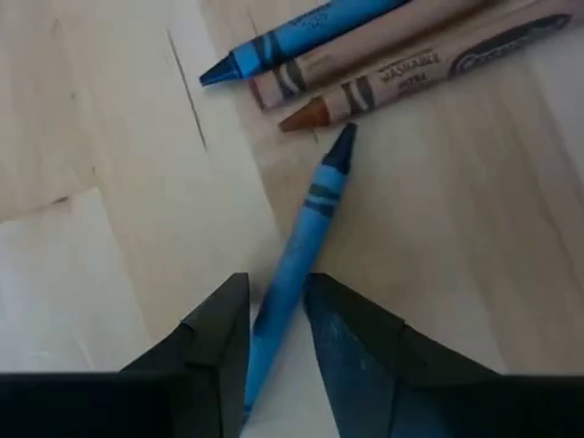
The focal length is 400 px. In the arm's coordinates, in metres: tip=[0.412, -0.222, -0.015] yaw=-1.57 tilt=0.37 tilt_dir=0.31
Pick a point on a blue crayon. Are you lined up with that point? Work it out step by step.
Blue crayon: at (298, 248)
Spot straight below the gripper: (283, 291)
Error right in the image: about 0.004 m
Error up in the image: about 0.013 m
Image right, in the arm's axes = (cos(yaw), sin(yaw)) = (cos(-1.57), sin(-1.57)) = (0.001, -1.000)
Image up, in the arm's axes = (-sin(yaw), cos(yaw)) = (1.000, 0.001)
Move = error right * image right + error up * image up = 0.004 * (0.001, -1.000) + 0.013 * (1.000, 0.001) = (0.013, -0.004) m
Target = tip + move = (0.412, -0.222) + (0.013, -0.004) = (0.425, -0.226) m
Length of the move = sqrt(0.013^2 + (-0.004)^2) = 0.014 m
Lined up (within 0.02 m)? 0.014 < 0.02, so yes
